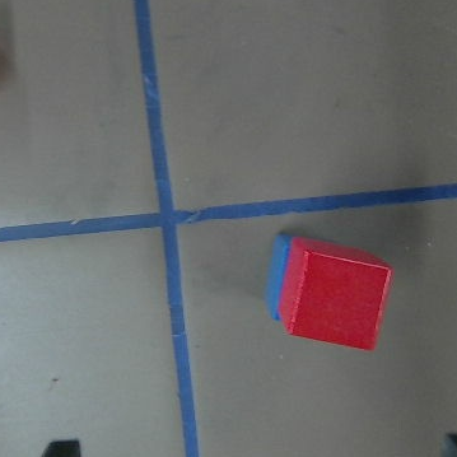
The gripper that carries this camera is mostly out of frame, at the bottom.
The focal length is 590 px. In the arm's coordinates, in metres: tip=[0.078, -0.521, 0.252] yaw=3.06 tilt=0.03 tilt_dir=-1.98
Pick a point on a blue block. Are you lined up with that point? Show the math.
Blue block: at (280, 252)
Going straight down, the gripper lands at: (228, 288)
Offset right in the picture ≈ 0.033 m
Offset up in the picture ≈ 0.030 m
Picture right, in the arm's axes = (cos(yaw), sin(yaw)) = (cos(3.06), sin(3.06)) = (-0.997, 0.082)
Picture up, in the arm's axes = (-sin(yaw), cos(yaw)) = (-0.082, -0.997)
Move = offset right · picture right + offset up · picture up = 0.033 · (-0.997, 0.082) + 0.030 · (-0.082, -0.997) = (-0.035, -0.027) m
New position = tip + move = (0.078, -0.521) + (-0.035, -0.027) = (0.043, -0.548) m
Distance to move = √((-0.035)² + (-0.027)²) = 0.044 m
Lined up (within 0.02 m)? 0.044 ≥ 0.02, so no
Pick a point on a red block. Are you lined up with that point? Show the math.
Red block: at (334, 287)
Going straight down, the gripper lands at: (228, 288)
Offset right in the picture ≈ 0.055 m
Offset up in the picture ≈ 0.017 m
Picture right, in the arm's axes = (cos(yaw), sin(yaw)) = (cos(3.06), sin(3.06)) = (-0.997, 0.082)
Picture up, in the arm's axes = (-sin(yaw), cos(yaw)) = (-0.082, -0.997)
Move = offset right · picture right + offset up · picture up = 0.055 · (-0.997, 0.082) + 0.017 · (-0.082, -0.997) = (-0.056, -0.012) m
New position = tip + move = (0.078, -0.521) + (-0.056, -0.012) = (0.022, -0.533) m
Distance to move = √((-0.056)² + (-0.012)²) = 0.057 m
Lined up (within 0.02 m)? 0.057 ≥ 0.02, so no
